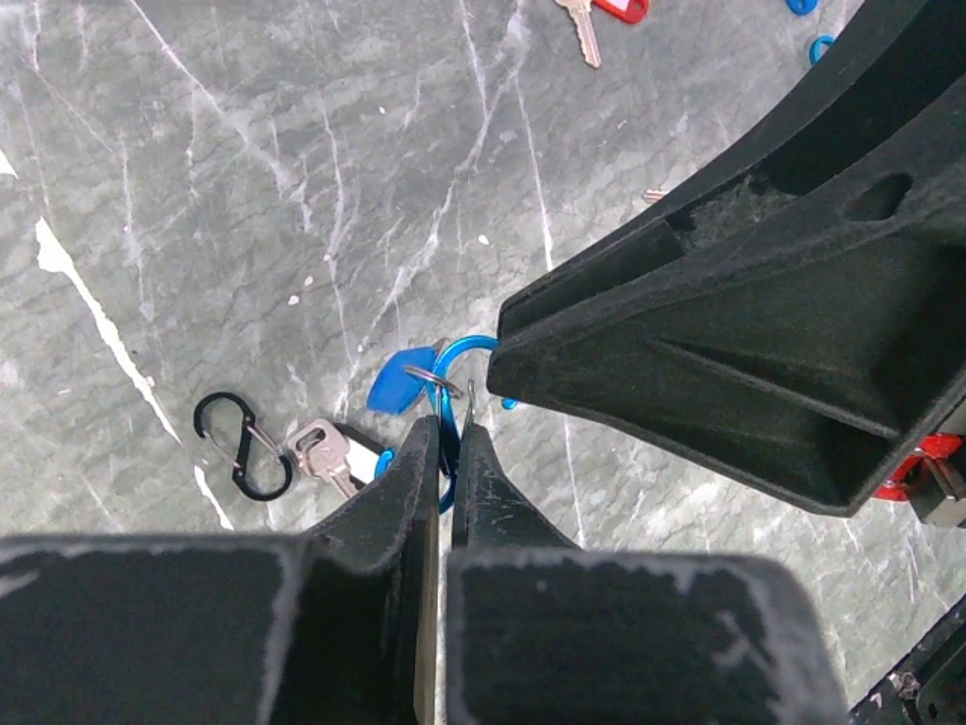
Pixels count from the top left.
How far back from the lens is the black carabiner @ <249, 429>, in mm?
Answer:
247 millimeters.
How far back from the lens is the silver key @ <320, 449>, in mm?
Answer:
256 millimeters.
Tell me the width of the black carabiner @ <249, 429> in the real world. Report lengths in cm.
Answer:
2.0 centimeters.
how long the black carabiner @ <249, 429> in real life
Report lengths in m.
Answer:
0.051 meters.
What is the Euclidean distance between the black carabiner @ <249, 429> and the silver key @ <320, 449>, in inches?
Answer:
1.2 inches.
